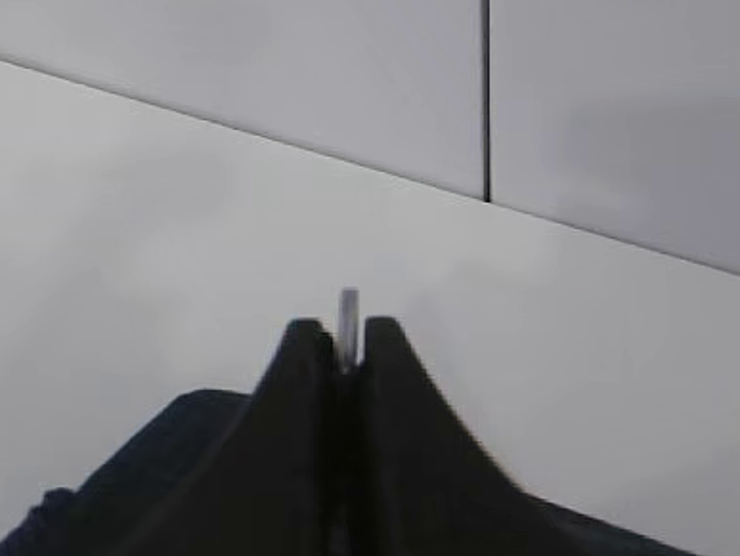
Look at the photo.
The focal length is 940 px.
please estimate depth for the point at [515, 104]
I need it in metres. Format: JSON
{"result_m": 0.367}
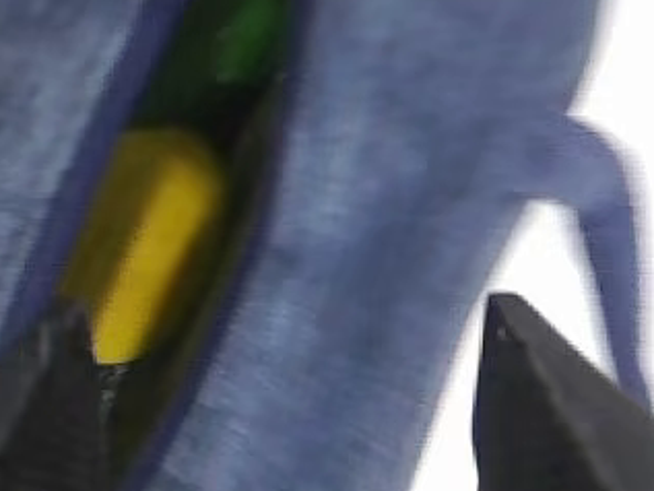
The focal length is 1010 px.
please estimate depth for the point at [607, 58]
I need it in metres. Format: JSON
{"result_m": 0.349}
